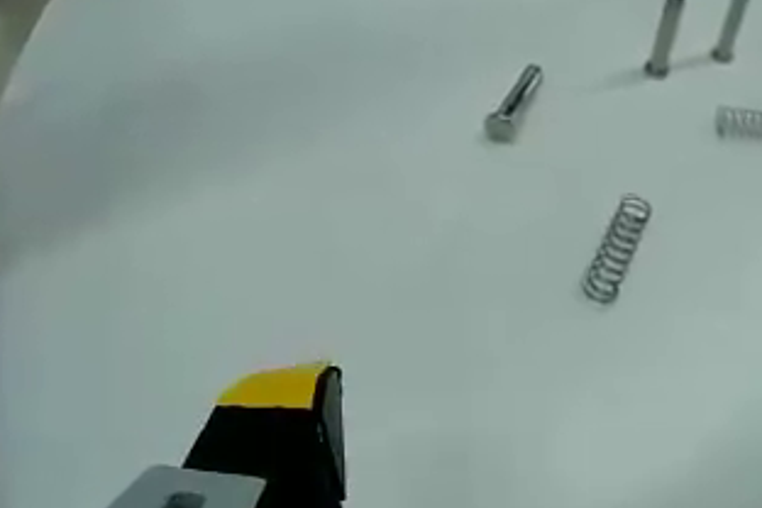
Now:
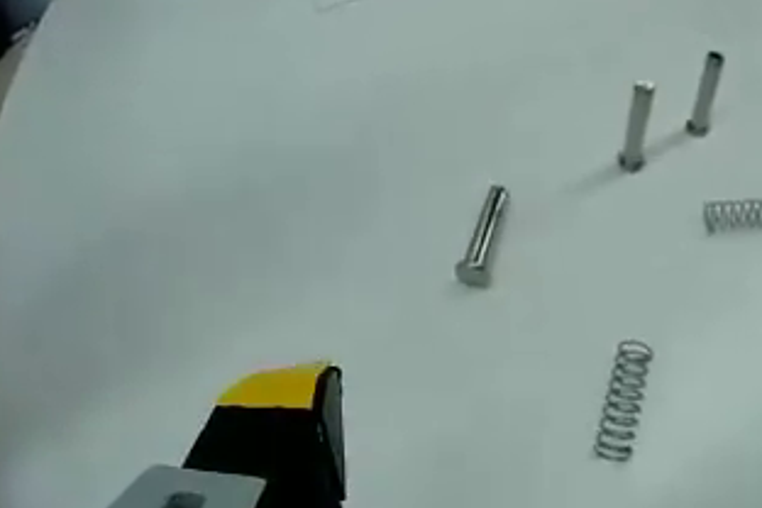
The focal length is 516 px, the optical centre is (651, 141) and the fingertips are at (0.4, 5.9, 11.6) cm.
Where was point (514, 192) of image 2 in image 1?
[547, 73]
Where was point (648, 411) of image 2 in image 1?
[637, 261]
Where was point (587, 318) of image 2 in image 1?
[596, 179]
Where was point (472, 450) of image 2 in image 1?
[467, 274]
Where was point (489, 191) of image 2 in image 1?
[526, 68]
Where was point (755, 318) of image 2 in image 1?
[751, 208]
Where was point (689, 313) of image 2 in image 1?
[693, 195]
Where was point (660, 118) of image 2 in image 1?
[688, 37]
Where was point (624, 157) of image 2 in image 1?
[650, 64]
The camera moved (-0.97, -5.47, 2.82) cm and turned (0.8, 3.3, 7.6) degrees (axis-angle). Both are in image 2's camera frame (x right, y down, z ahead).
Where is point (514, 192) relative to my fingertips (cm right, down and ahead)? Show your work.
Same point in image 1: (547, 73)
Lens distortion: small
With the camera's turn undone = (547, 73) rotated by (-0.8, -3.3, -7.6) degrees = (508, 96)
Parallax in y = 96 - 192 = -96 px
Pixels from centre = 96 - 141 = -45 px
Depth = (focal length · move down - pixels from centre · move ahead) / parallax = (516 · (-5.47) - (-45) · 2.82) / (-96) = (-2822.52 - (-126.9)) / (-96) = -2695.62 / (-96) = 28.1 cm
Right of the camera ≈ -7.7 cm
Down from the camera ≈ 2.9 cm
Offset = (right, down, depth) - fingertips = (-7.7, 2.9, 28.1) - (0.4, 5.9, 11.6) = (-8.1, -3.0, 16.5) cm
Is that point where the fingertips would close? no
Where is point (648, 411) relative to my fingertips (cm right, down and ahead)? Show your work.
Same point in image 1: (637, 261)
Lens distortion: too large to triangulate
Depth by eye ≈ 20.0 cm
Right of the camera ≈ -0.1 cm
Down from the camera ≈ 11.6 cm
Offset = (right, down, depth) - fingertips = (-0.1, 11.6, 20.0) - (0.4, 5.9, 11.6) = (-0.5, 5.7, 8.4) cm
Is that point where the fingertips would close? no
